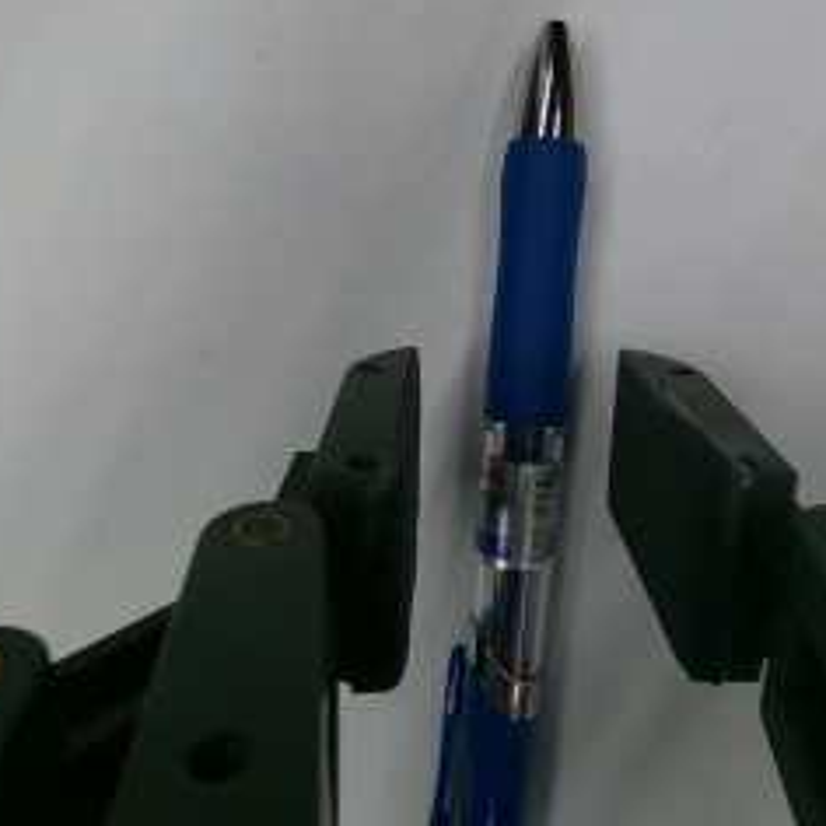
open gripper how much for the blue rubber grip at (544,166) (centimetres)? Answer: Around 1.0 cm.
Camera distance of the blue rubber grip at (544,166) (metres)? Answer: Around 0.104 m.
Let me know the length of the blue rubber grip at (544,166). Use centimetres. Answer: Around 3.9 cm.
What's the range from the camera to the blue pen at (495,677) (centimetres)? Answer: Around 11.3 cm.
